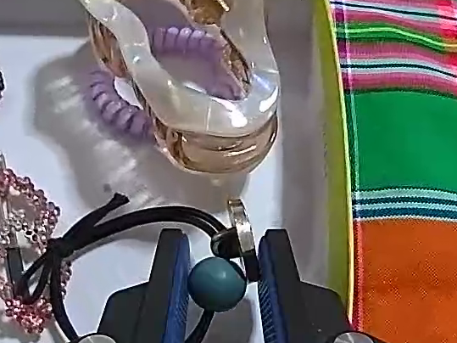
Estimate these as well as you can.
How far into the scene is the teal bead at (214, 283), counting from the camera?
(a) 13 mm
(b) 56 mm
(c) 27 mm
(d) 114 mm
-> d
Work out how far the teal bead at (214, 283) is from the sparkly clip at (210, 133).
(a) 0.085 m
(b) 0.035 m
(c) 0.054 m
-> b
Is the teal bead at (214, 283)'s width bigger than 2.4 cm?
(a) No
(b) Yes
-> a
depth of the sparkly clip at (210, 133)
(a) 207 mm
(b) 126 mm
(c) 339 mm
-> b
